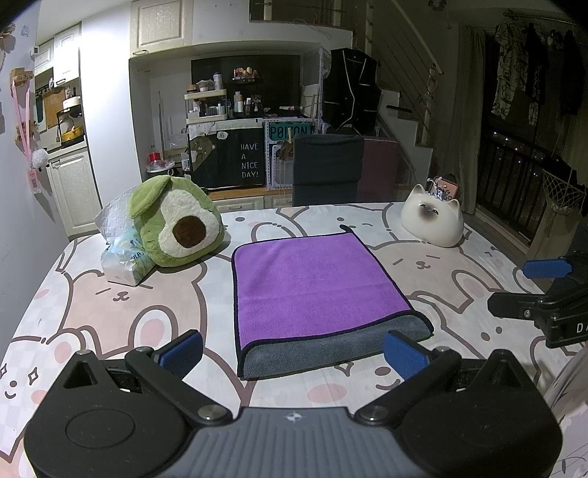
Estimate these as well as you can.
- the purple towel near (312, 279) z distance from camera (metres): 0.506
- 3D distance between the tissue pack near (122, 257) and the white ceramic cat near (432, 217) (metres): 0.688
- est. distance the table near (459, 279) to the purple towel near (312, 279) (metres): 0.324
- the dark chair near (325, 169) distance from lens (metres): 1.349
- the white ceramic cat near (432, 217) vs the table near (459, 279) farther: white ceramic cat
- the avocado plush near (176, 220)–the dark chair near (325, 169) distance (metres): 1.027
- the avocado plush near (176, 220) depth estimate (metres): 0.498
